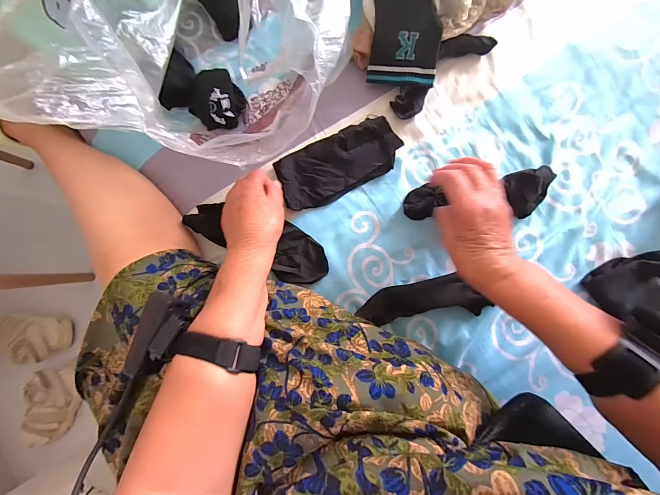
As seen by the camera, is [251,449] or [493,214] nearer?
[251,449]

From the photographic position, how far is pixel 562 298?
27.5cm

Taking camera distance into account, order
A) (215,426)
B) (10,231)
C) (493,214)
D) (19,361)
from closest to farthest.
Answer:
(215,426)
(493,214)
(19,361)
(10,231)

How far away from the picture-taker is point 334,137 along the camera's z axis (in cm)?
40.5

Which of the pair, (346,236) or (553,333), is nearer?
(553,333)

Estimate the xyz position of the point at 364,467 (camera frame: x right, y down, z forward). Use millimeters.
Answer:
(19, 125, 177)

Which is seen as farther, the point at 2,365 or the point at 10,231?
the point at 10,231

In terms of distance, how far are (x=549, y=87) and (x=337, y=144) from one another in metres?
0.28

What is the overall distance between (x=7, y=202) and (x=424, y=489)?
1.64 m

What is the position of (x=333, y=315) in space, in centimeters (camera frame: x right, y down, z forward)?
(0.4, 7.5, 34.3)

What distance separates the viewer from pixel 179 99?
388 millimetres

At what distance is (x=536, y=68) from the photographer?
40.6 centimetres

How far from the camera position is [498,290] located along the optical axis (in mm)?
291

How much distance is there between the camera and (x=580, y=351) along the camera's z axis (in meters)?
0.26

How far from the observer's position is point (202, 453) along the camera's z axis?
23.9cm

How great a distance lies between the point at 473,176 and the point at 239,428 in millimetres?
318

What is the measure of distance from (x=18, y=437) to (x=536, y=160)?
130.7cm

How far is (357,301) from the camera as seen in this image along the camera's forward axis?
0.40 meters

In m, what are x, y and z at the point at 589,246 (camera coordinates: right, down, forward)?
(0.323, -0.001, 0.388)

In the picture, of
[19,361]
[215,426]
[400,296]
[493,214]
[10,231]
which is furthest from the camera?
[10,231]

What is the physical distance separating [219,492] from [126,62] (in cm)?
40.1

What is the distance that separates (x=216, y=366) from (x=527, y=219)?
393mm

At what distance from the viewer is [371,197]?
408 mm
